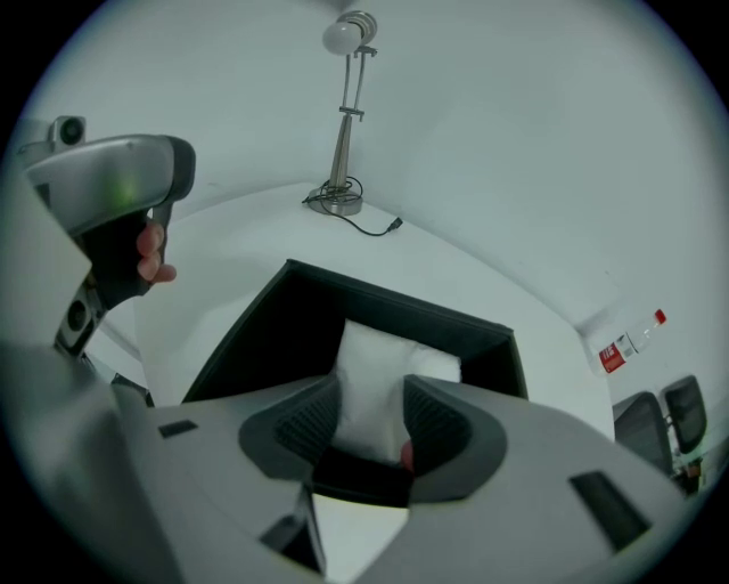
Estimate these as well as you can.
Which is nearer in depth, the white tissue pack near (x=382, y=358) or pixel (x=260, y=196)?
From the camera's viewpoint, the closer of the white tissue pack near (x=382, y=358) and pixel (x=260, y=196) is the white tissue pack near (x=382, y=358).
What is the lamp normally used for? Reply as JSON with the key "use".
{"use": "lighting up a desk or work area"}
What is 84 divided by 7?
84 divided by 7 is 12.
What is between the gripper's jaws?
A soft white item
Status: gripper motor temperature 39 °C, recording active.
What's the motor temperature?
39 °C
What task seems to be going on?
Someone seems to be using a hand-held gripper to move a soft item into or out of an open container.
